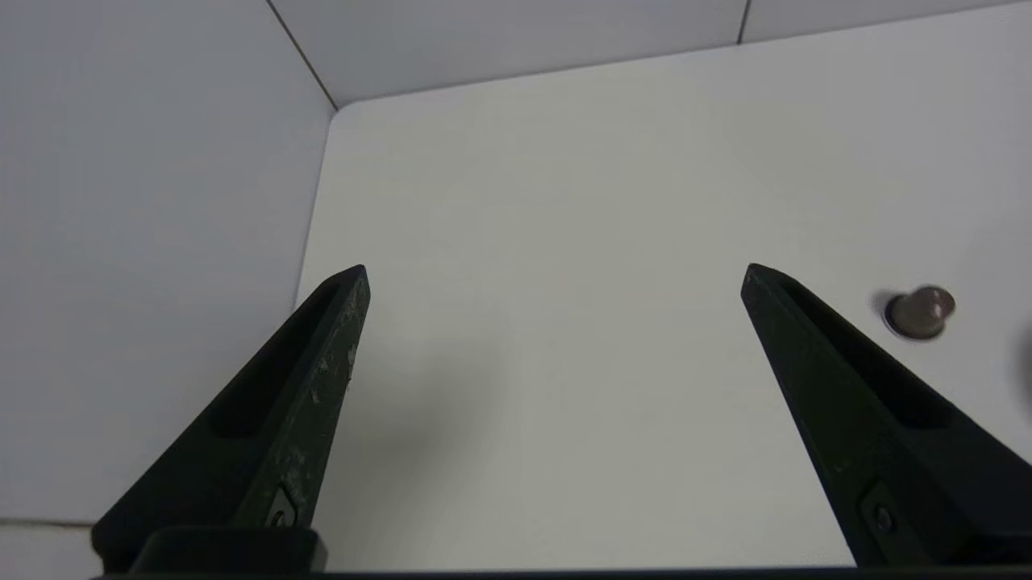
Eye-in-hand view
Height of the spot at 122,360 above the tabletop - 0.133 m.
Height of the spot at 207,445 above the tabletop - 0.296 m.
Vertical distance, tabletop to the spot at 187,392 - 0.083 m.
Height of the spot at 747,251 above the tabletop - 0.000 m.
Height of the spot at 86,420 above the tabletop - 0.142 m.
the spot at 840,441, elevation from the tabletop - 0.264 m.
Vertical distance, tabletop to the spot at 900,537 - 0.272 m.
